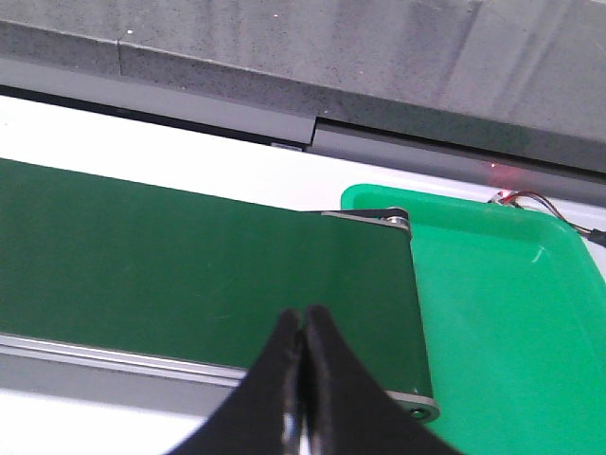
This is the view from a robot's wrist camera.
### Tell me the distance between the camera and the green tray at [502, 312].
439 mm

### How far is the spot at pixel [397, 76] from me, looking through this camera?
552 mm

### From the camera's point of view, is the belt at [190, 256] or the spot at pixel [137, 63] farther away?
the spot at pixel [137, 63]

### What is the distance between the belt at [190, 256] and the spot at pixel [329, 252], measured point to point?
105 mm

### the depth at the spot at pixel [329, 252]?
364 mm

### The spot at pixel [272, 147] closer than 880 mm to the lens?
yes

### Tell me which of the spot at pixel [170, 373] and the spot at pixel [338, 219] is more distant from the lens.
the spot at pixel [338, 219]

